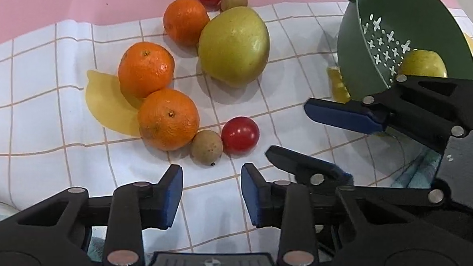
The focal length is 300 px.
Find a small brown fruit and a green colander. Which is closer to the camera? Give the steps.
Small brown fruit: pixel (206, 148), depth ≈ 22.5 cm
Green colander: pixel (393, 16), depth ≈ 32.0 cm
Comparison: 22.5 < 32.0
Answer: small brown fruit
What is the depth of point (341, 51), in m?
0.267
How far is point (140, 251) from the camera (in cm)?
6.4
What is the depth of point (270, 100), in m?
0.268
